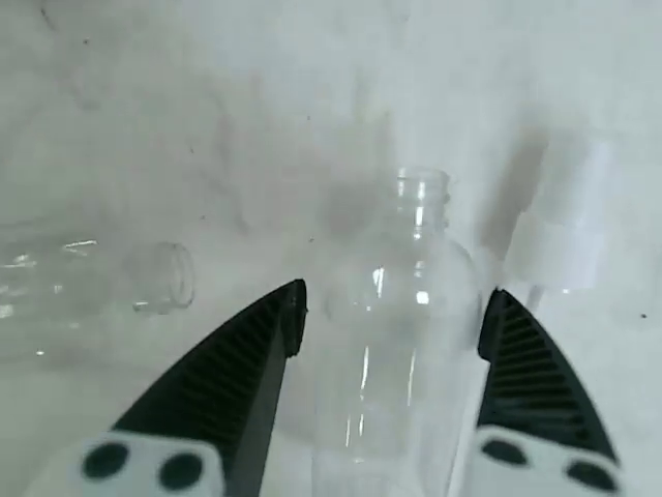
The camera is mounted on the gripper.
Q1. What distance separates the spot at x=448, y=343 from the camera? Round it.
A1. 0.15 m

Q2. The spot at x=63, y=360 — depth? Round it.
A2. 0.16 m

Q3. how far away is the spot at x=397, y=360 from the camera in this shot
Round it.
A3. 0.15 m

Q4. Work out how far the spot at x=17, y=318 is from the camera's viewpoint. Round it.
A4. 0.16 m

Q5. Give the depth of the spot at x=302, y=213 relative to the camera. Round it.
A5. 0.14 m

Q6. Along the viewing direction, how far away is the spot at x=538, y=198? Round it.
A6. 0.13 m

Q7. Find the real distance, not the image one, between the spot at x=17, y=318 and the spot at x=302, y=213. Round it.
A7. 0.10 m

Q8. distance camera the spot at x=452, y=246
Round it.
A8. 0.14 m

